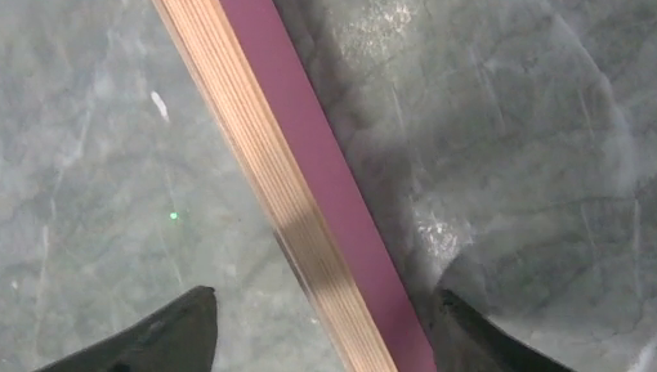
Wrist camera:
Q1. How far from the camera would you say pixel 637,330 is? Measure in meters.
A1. 0.129 m.

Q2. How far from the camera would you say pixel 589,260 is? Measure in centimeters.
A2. 12.7 cm.

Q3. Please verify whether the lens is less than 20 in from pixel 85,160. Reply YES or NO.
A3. YES.

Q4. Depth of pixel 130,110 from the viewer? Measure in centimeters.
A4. 16.7 cm.

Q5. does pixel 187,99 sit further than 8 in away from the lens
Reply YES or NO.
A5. NO.

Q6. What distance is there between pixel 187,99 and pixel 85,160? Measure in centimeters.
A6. 5.1 cm.

